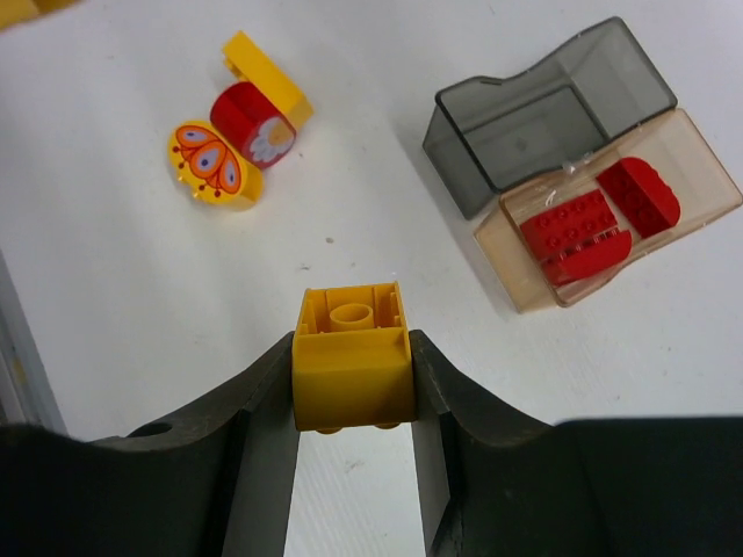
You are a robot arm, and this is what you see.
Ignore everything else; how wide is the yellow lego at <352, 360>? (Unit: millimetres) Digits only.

31

